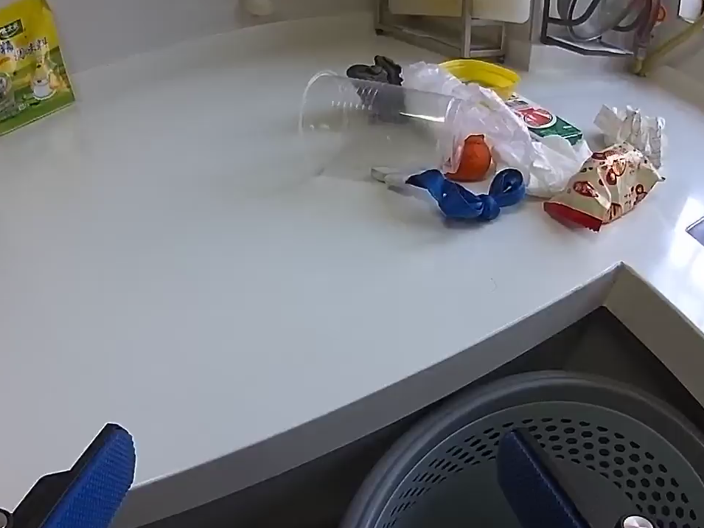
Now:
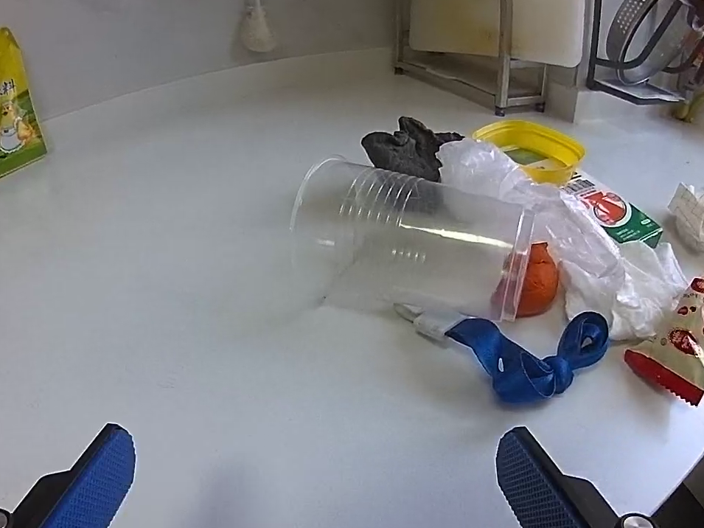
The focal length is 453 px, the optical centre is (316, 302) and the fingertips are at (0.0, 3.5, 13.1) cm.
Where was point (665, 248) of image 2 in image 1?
[581, 143]
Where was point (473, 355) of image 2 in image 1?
[427, 194]
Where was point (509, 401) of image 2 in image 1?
[454, 222]
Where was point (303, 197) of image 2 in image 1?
[306, 98]
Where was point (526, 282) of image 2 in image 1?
[464, 152]
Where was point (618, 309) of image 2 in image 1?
[534, 172]
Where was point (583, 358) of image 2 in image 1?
[505, 196]
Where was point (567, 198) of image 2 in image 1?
[493, 98]
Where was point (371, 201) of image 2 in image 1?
[351, 99]
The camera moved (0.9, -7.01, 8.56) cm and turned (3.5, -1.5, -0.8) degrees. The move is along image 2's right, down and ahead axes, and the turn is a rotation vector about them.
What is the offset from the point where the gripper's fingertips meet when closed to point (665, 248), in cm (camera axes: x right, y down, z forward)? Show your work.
Same point in image 1: (581, 143)
Lens distortion: too large to triangulate
Depth by eye ≈ 20.7 cm
Right of the camera ≈ 20.6 cm
Down from the camera ≈ -3.2 cm
Offset = (right, down, depth) − fingertips = (20.6, -3.2, 20.7) − (0.0, 3.5, 13.1) = (20.6, -6.7, 7.6) cm
Would closing now pinch that exact spot? no
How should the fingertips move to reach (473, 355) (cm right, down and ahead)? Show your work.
Same point in image 1: (427, 194)
Lens distortion: small
With the camera's turn undone = (427, 194) rotated by (-3.5, 1.5, 0.8) degrees = (439, 224)
Disparity in y = 224 − 355 = -131 px
Pixels from centre = 224 − 302 = -78 px
Depth = (focal length × move down − pixels from centre × move ahead) ÷ disparity = (453 × (-7.01) − (-78) × 8.56) ÷ (-131) = (-3175.53 − (-667.68)) ÷ (-131) = -2507.85 ÷ (-131) = 19.1 cm
Right of the camera ≈ 7.0 cm
Down from the camera ≈ 2.3 cm
Offset = (right, down, depth) − fingertips = (7.0, 2.3, 19.1) − (0.0, 3.5, 13.1) = (7.0, -1.2, 6.0) cm
Would closing now pinch that exact spot? no
